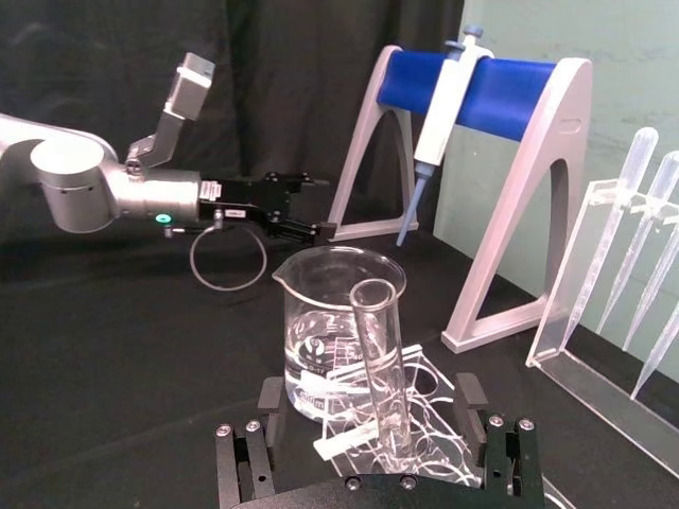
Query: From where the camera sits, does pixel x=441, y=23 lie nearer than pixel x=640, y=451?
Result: No.
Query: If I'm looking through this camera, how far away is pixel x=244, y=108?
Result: About 83.4 cm.
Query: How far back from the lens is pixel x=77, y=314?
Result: About 43.7 cm.
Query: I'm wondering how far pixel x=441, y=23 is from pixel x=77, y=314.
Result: About 84.3 cm.
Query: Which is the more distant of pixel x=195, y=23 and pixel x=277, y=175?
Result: Pixel x=195, y=23.
